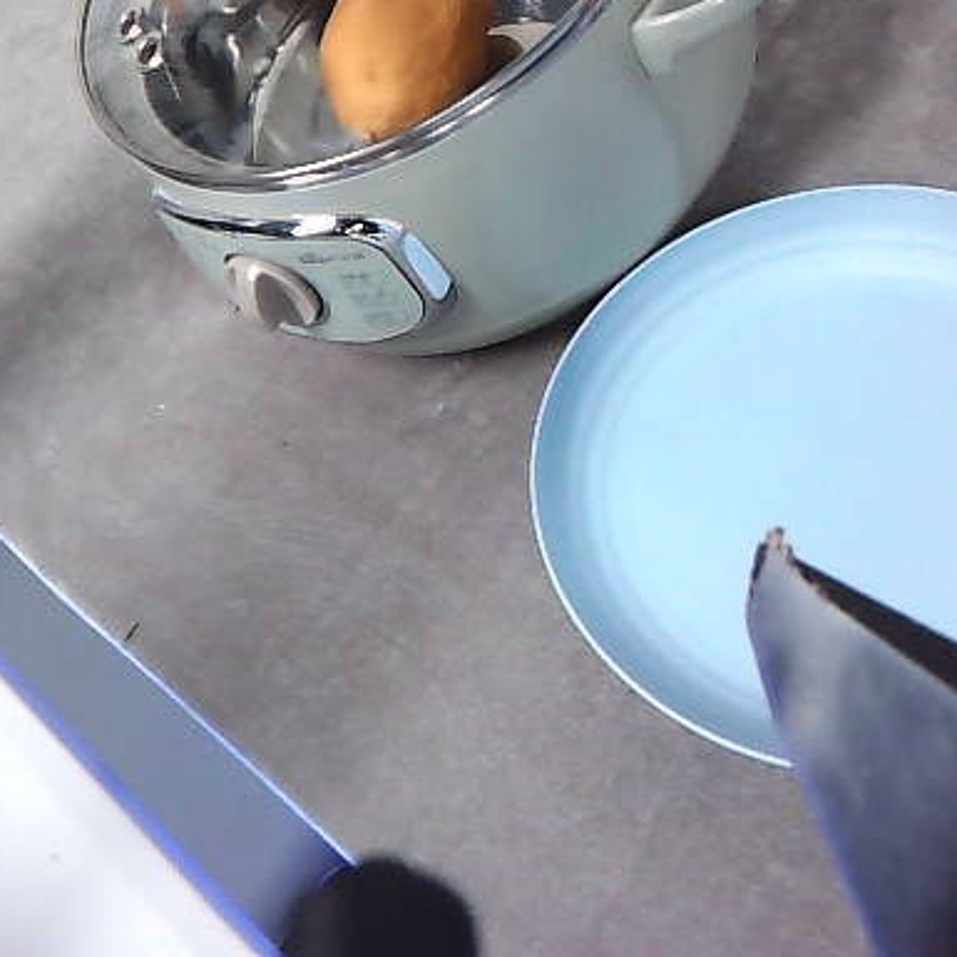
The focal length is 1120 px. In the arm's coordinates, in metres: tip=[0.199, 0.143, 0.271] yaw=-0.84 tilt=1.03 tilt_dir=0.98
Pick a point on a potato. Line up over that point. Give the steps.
Potato: pixel (408, 31)
Spot straight below the gripper: (693, 917)
Gap right in the image ~ -0.041 m
Gap up in the image ~ 0.288 m
Image right, in the arm's axes = (cos(yaw), sin(yaw)) = (cos(-0.84), sin(-0.84)) = (0.667, -0.745)
Image up, in the arm's axes = (-sin(yaw), cos(yaw)) = (0.745, 0.667)
Move = gap right * image right + gap up * image up = -0.041 * (0.667, -0.745) + 0.288 * (0.745, 0.667) = (0.187, 0.223) m
New position = tip + move = (0.199, 0.143) + (0.187, 0.223) = (0.386, 0.366) m
Distance to move = sqrt(0.187**2 + 0.223**2) = 0.291 m
Lined up to begin with (within 0.02 m)? 0.291 >= 0.02, so no
